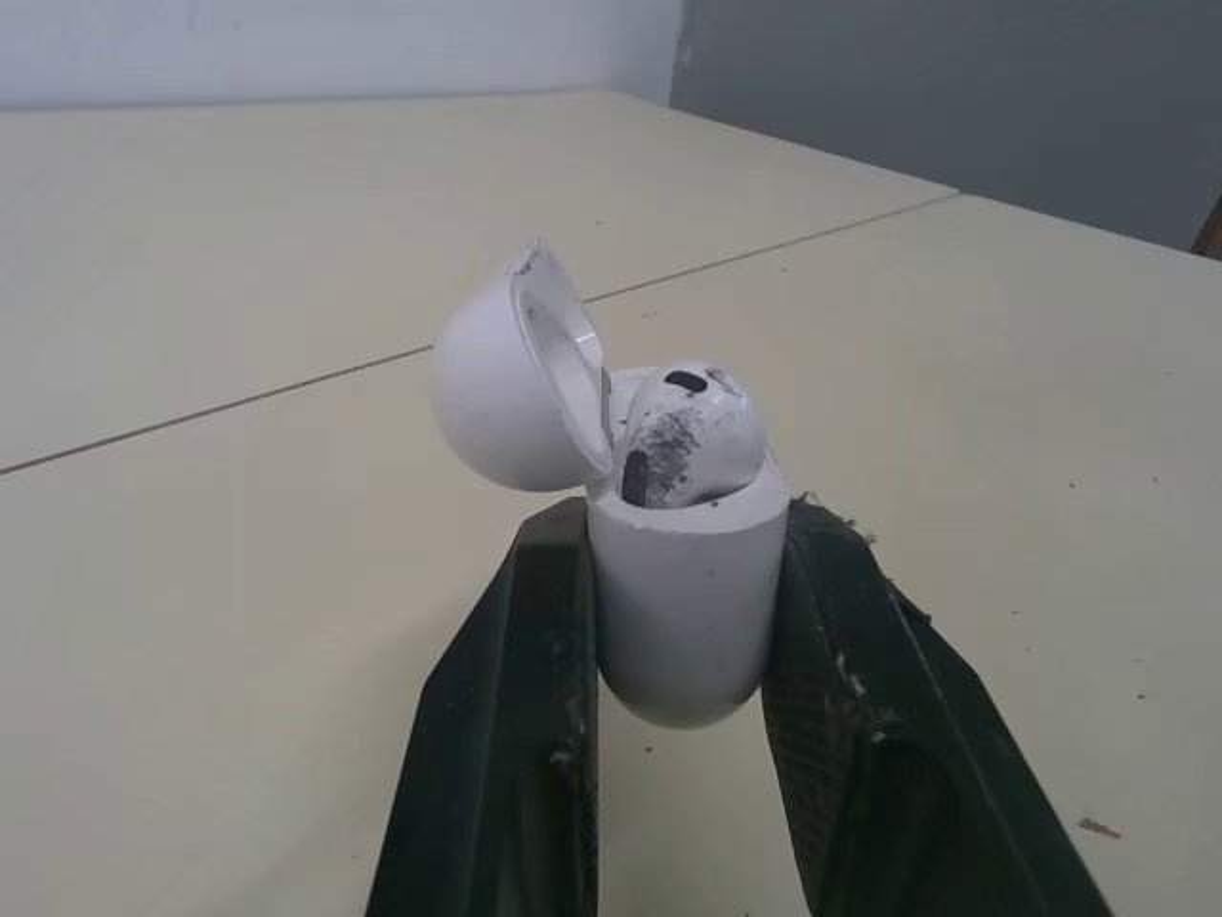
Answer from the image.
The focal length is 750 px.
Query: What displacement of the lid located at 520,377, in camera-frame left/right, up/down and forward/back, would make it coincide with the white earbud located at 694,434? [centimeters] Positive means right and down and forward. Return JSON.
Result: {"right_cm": 1.6, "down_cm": 0.5, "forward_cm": 0.4}
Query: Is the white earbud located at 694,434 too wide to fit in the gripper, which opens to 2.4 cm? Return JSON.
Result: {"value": false}
